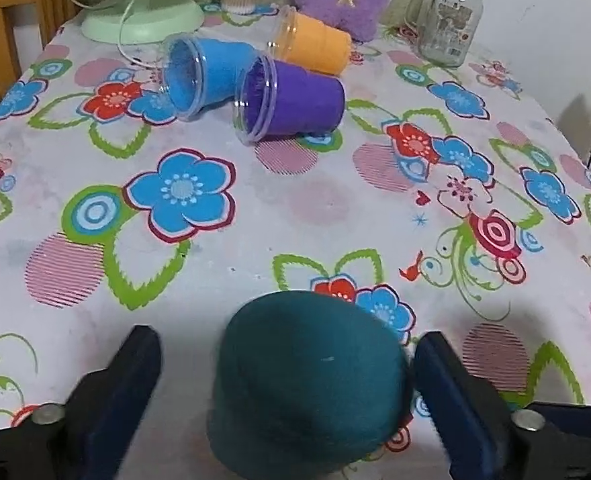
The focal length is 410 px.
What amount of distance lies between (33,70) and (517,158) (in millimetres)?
569

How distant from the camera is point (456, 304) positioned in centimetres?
27.2

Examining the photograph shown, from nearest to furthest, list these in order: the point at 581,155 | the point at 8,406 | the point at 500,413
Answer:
the point at 500,413
the point at 8,406
the point at 581,155

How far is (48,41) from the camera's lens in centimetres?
52.7

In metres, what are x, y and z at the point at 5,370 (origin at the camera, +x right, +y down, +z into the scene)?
(-0.165, 0.078, 0.186)

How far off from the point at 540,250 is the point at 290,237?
0.225 metres

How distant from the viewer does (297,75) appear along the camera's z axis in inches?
12.41

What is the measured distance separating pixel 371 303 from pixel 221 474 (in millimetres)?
141

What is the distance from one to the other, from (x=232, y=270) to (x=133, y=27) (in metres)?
0.372

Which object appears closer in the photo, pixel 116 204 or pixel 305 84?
pixel 116 204

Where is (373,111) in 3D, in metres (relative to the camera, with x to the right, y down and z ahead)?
(0.083, -0.134, 0.416)

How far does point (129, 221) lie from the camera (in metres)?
0.272

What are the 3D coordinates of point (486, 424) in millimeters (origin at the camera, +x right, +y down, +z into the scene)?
(38, 37, 70)

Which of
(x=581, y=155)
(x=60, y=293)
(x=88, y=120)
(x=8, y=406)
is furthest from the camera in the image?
(x=581, y=155)

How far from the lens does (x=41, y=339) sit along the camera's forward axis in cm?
20.5

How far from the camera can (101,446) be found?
0.231 ft

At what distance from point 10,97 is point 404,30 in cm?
59.8

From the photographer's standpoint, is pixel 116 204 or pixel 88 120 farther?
pixel 88 120

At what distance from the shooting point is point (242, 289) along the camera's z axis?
0.254 m

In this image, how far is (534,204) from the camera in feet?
1.196

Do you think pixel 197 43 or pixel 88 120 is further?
pixel 88 120

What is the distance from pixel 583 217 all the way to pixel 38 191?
0.522 m

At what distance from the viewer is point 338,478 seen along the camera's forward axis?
188 millimetres
